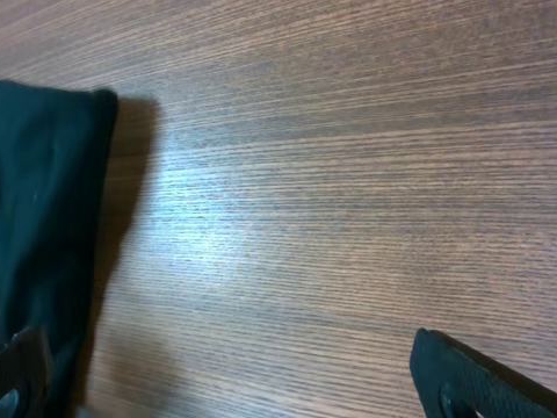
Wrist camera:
Which has more distance from the camera: pixel column 69, row 206 or pixel column 74, row 80?

Pixel column 74, row 80

Please estimate how far pixel column 19, row 153 lies from pixel column 254, row 56. No need to be exact.

16 centimeters

What depth does the camera see pixel column 254, row 56 at? No need to be exact.

22 centimeters

Taking depth into account, what's the distance between pixel column 92, row 318 and pixel column 69, row 206? No need to be exact.

9 centimeters

I want to know how far pixel column 19, row 153 is from the camera. No need to be exact.

23 centimeters

What is the depth value of pixel column 291, row 38? No need to be exact.

21 centimeters

